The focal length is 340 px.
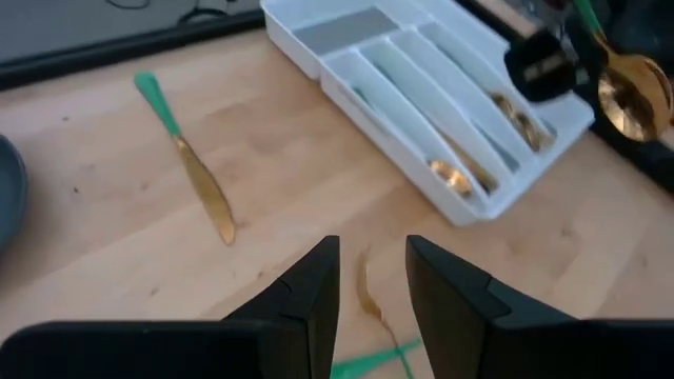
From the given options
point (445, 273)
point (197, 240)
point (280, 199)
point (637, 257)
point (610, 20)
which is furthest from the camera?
point (637, 257)

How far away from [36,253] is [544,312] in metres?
0.34

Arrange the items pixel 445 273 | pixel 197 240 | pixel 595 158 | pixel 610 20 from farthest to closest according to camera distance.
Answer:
pixel 595 158
pixel 197 240
pixel 610 20
pixel 445 273

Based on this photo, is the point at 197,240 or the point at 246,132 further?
the point at 246,132

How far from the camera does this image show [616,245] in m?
0.42

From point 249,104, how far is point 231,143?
6.2cm

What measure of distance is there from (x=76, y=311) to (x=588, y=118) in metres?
0.61

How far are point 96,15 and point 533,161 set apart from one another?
2.02 metres

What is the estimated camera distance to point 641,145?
1.668 ft

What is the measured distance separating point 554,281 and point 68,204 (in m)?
0.48

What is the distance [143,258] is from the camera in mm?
283

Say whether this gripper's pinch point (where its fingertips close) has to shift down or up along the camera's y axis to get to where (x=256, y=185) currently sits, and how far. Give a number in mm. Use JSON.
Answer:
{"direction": "up", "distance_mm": 26}

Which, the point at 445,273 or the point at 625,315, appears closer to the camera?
the point at 445,273

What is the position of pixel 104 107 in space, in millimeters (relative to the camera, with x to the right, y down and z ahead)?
(-244, -88, 351)

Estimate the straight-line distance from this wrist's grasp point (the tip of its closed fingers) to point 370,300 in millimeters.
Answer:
215

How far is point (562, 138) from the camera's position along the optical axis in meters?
0.46

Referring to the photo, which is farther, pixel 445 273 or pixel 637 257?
pixel 637 257

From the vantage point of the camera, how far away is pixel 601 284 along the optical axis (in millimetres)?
380

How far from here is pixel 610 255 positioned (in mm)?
406

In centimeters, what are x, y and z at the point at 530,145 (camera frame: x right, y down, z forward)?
(25.4, -6.3, 45.2)

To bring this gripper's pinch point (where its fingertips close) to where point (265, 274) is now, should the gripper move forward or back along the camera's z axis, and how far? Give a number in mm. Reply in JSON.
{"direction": "forward", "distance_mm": 190}

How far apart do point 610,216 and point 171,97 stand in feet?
1.84

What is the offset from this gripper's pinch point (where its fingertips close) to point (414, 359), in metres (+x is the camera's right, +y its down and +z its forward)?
(0.054, 0.124, 0.181)

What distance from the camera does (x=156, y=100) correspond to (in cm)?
36.8

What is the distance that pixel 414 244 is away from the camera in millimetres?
99

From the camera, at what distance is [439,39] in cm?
52.1

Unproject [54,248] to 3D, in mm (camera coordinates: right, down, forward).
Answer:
(-229, 45, 270)
